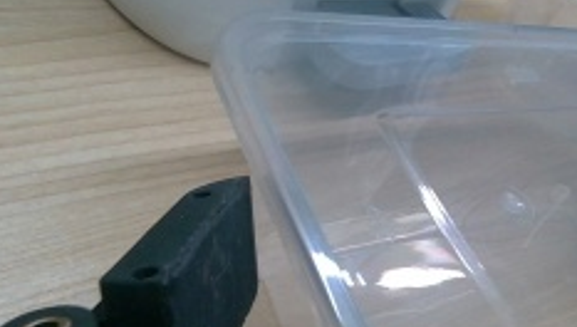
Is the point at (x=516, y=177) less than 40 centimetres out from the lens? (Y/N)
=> Y.
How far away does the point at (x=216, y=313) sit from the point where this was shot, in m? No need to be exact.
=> Depth: 0.08 metres.
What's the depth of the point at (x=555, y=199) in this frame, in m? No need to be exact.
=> It's about 0.20 metres away.
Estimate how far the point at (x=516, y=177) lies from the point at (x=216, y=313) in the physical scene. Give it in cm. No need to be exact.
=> Best guess: 16 centimetres.
